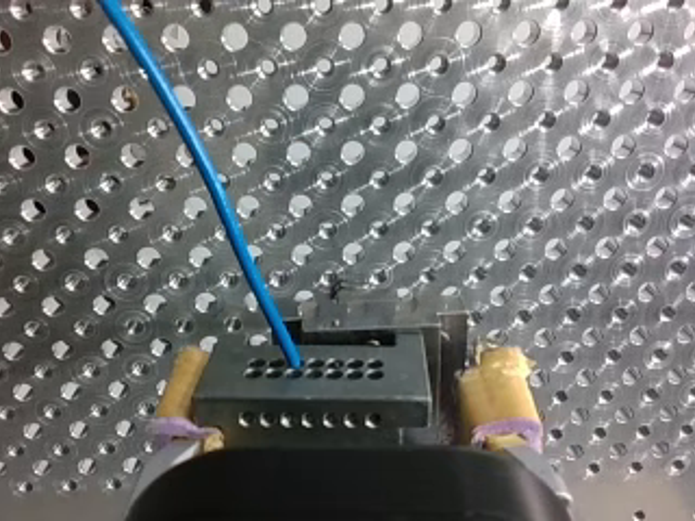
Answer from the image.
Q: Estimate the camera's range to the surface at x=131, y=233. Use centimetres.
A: 25.0cm
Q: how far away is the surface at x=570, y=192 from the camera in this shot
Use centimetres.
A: 25.1cm
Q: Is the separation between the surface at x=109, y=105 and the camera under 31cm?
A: Yes
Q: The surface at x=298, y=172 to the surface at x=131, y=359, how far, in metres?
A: 0.106m
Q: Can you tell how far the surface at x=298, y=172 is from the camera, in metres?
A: 0.244m
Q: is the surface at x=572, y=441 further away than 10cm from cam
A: Yes
